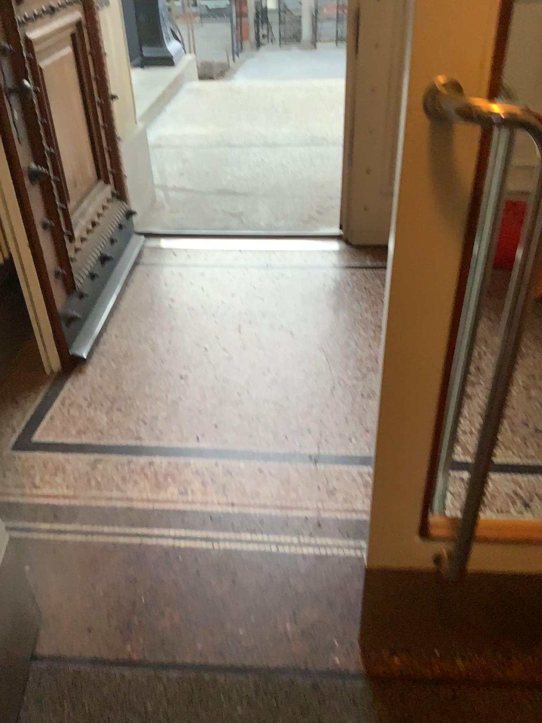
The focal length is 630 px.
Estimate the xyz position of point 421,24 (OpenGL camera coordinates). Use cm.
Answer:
(18, 40, -75)

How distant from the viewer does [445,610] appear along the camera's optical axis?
4.89 feet

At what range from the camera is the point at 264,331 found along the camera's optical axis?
8.67 ft

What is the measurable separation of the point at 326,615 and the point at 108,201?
7.11ft

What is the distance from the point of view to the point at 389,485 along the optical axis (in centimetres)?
122

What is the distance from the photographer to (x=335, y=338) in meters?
2.57

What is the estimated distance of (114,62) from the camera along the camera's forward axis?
3415mm

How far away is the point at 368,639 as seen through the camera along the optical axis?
151cm

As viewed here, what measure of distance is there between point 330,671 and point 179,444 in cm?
90

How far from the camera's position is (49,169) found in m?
2.23

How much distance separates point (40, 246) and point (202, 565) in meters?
1.31

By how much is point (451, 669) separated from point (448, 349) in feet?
2.78

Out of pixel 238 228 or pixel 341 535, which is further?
pixel 238 228

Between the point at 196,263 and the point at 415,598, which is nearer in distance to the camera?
the point at 415,598

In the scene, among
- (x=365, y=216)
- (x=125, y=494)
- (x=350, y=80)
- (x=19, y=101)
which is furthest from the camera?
(x=365, y=216)

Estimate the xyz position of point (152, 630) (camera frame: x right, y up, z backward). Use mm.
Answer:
(-290, -658, -1550)

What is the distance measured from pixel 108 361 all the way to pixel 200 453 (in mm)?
665

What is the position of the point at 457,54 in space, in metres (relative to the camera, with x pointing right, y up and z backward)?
(0.23, 0.38, -0.77)

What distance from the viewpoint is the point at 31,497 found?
6.27ft

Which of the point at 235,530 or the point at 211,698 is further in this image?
the point at 235,530

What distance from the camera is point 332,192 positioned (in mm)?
3936

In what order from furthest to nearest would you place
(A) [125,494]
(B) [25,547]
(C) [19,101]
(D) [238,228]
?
(D) [238,228] > (C) [19,101] > (A) [125,494] > (B) [25,547]

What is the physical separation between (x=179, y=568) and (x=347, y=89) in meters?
2.46
